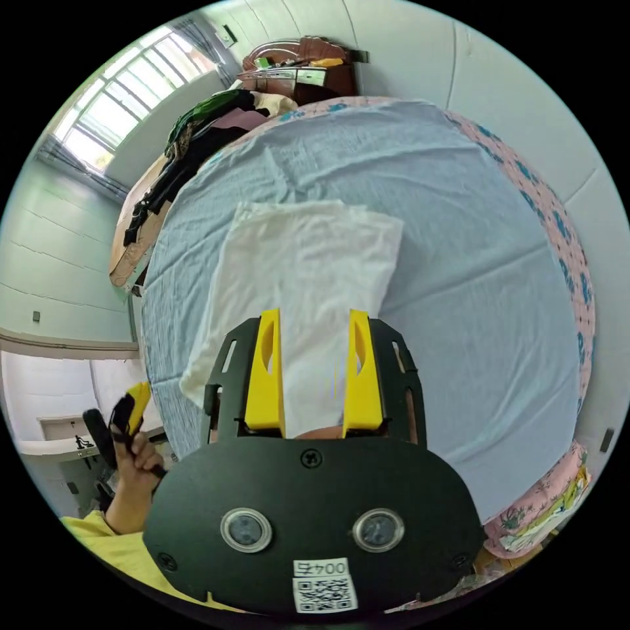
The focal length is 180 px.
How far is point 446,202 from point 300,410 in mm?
453

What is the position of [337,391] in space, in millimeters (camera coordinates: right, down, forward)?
(31, 104, 256)

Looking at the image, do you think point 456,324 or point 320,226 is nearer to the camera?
point 456,324

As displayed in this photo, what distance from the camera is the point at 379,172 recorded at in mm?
284

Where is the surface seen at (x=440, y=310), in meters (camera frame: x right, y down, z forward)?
(0.184, -0.014, 0.234)

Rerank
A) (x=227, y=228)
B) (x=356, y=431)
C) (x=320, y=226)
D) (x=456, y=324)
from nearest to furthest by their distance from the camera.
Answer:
(x=356, y=431) < (x=456, y=324) < (x=320, y=226) < (x=227, y=228)

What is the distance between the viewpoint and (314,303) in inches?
10.87

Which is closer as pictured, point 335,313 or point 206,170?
point 335,313

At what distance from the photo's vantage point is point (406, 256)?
0.828 feet

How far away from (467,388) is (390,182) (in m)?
0.383

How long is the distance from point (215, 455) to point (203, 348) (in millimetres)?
330

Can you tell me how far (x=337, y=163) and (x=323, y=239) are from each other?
205 millimetres

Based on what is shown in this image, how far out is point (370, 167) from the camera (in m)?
0.289

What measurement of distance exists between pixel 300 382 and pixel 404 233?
0.945ft

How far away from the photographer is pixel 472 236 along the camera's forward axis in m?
0.234

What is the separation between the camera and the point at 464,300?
225 mm

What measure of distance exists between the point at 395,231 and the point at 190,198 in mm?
573

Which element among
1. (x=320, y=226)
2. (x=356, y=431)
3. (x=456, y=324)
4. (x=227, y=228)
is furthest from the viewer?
(x=227, y=228)

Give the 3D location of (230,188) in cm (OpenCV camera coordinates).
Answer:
(-22.1, -33.8, 36.7)

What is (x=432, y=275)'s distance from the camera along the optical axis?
9.47 inches

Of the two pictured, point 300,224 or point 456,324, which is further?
point 300,224

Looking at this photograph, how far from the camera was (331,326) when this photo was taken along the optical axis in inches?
10.53

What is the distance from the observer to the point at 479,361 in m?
0.208
